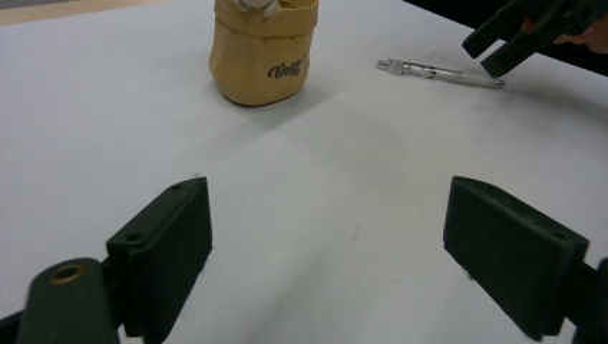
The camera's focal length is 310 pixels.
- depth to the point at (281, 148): 231 millimetres
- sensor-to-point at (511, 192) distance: 232 millimetres
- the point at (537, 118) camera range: 319 millimetres
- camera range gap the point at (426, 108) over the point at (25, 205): 135 millimetres
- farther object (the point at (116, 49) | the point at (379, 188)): the point at (116, 49)
